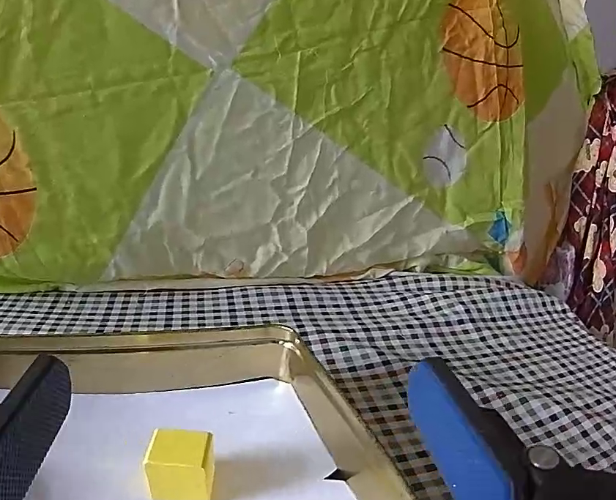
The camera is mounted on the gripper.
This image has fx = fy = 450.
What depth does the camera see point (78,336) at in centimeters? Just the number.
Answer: 24.0
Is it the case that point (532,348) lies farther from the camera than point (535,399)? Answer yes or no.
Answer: yes
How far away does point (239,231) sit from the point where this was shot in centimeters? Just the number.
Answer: 42.0
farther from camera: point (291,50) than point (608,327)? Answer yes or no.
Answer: no
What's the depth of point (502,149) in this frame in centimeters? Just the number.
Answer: 49.6
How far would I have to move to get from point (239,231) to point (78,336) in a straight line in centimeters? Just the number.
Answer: 20.6
